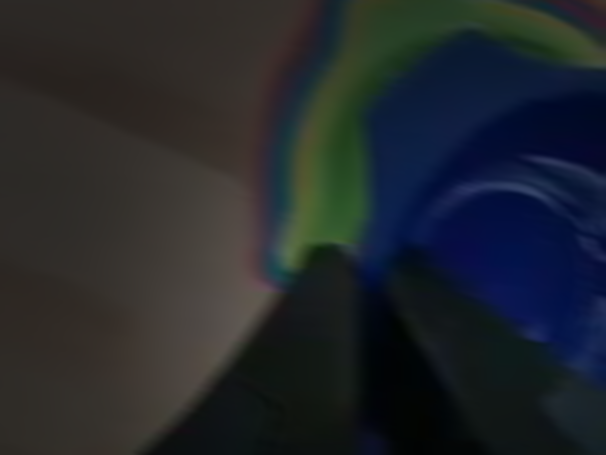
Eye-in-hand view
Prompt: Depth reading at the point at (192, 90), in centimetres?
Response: 25.6 centimetres

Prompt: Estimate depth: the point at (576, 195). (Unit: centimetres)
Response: 13.4 centimetres

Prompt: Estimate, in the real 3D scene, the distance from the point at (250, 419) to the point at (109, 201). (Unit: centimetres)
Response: 20.3 centimetres

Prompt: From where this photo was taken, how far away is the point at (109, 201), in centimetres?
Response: 26.6 centimetres

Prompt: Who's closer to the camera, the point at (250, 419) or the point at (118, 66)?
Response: the point at (250, 419)

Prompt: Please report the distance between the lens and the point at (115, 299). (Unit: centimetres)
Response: 27.0 centimetres

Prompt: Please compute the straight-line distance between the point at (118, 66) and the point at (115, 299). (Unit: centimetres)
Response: 6.3 centimetres

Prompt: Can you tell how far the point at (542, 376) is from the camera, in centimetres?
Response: 7.6 centimetres

